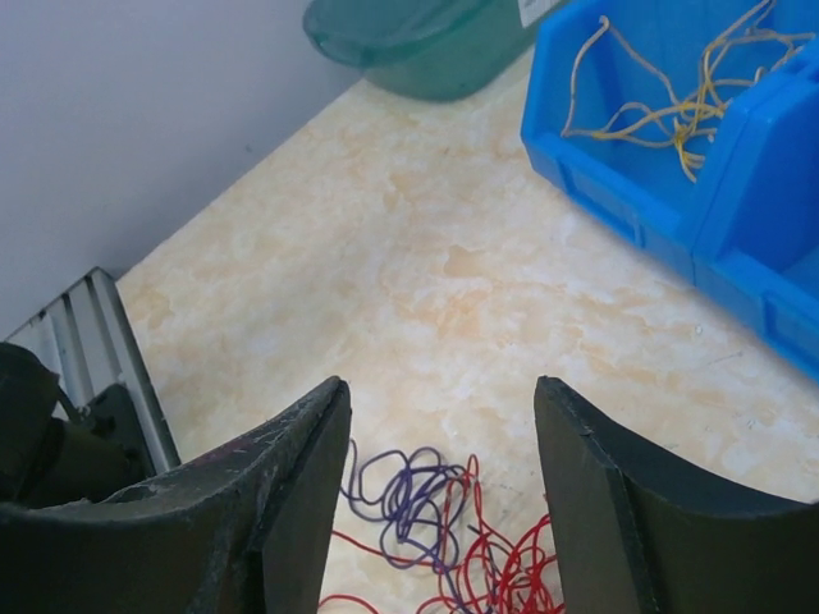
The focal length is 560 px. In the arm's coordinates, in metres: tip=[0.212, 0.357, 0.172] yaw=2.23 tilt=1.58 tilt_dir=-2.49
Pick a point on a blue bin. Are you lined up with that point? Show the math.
Blue bin: pixel (773, 233)
Going straight down, the gripper lands at: (571, 555)
Error right in the picture: about 0.128 m
Error up in the picture: about 0.120 m
Picture right, in the arm's axes = (cos(yaw), sin(yaw)) = (cos(2.23), sin(2.23)) = (-0.612, 0.790)
Picture up, in the arm's axes = (-sin(yaw), cos(yaw)) = (-0.790, -0.612)
Move = error right * picture right + error up * picture up = 0.128 * (-0.612, 0.790) + 0.120 * (-0.790, -0.612) = (-0.173, 0.028) m
Target = tip + move = (0.212, 0.357) + (-0.173, 0.028) = (0.039, 0.385) m
Length of the move = sqrt((-0.173)^2 + 0.028^2) = 0.175 m
Lined up (within 0.02 m)? 0.175 >= 0.02, so no
